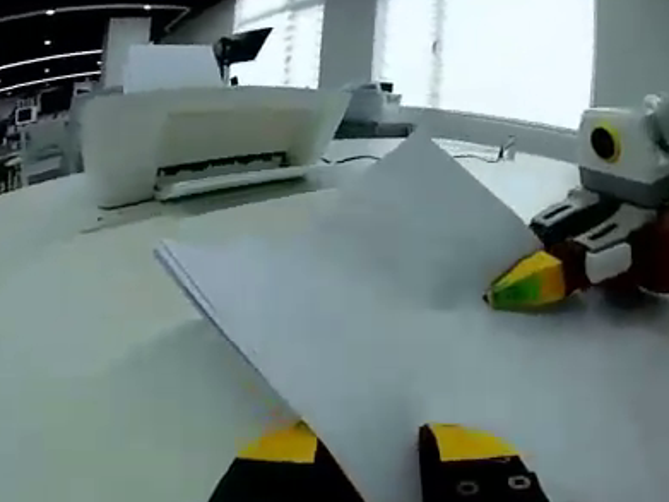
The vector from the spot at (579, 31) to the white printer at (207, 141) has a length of 2361 millimetres.
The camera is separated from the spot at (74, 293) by 213 millimetres.
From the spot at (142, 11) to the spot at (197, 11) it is 935 millimetres.
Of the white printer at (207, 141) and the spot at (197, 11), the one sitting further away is the spot at (197, 11).
